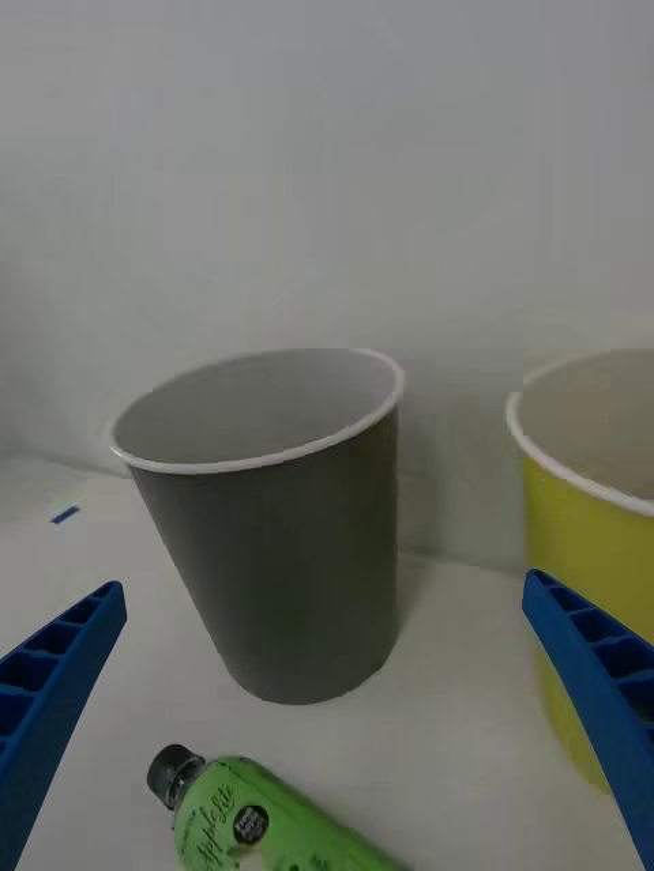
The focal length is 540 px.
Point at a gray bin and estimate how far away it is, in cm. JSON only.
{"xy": [273, 545], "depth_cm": 32.2}
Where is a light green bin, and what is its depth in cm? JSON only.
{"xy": [593, 545], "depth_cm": 23.6}
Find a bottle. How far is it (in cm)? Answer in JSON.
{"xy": [252, 824], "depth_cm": 27.6}
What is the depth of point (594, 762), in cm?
31.7
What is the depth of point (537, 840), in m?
0.30
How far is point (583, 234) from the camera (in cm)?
34.6
